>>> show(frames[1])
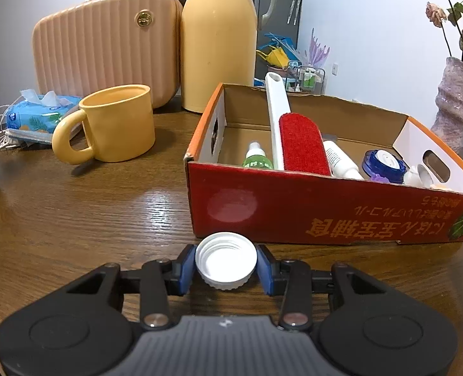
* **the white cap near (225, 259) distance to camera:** 6.0 in
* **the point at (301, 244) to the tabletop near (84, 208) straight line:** 8.1 in
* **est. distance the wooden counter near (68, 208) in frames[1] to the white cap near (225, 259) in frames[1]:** 6.8 in
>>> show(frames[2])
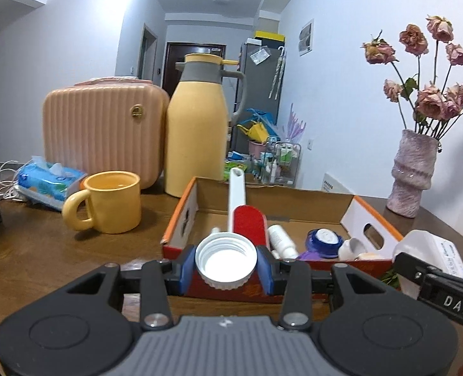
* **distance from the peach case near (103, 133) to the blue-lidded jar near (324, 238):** 18.6 in
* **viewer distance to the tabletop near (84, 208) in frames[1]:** 8.1 in
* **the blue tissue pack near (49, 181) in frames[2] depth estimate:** 13.9 in
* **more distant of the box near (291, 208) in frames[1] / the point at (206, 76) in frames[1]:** The point at (206, 76) in frames[1]
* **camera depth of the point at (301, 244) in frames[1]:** 7.3 in
